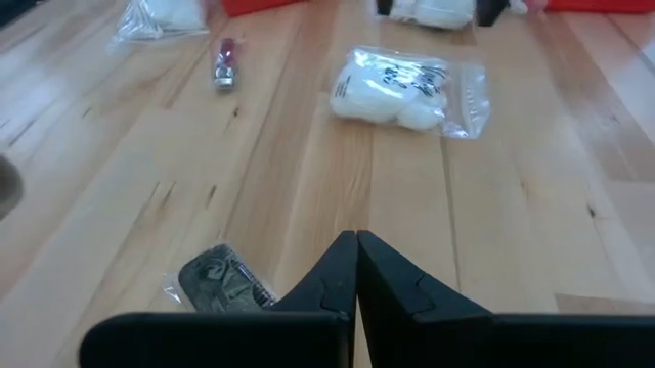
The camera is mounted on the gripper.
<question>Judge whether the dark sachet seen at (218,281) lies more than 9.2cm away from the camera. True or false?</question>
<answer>True.</answer>
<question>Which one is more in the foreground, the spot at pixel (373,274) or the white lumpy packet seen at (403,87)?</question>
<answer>spot at pixel (373,274)</answer>
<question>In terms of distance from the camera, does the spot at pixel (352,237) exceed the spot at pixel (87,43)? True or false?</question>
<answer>False.</answer>
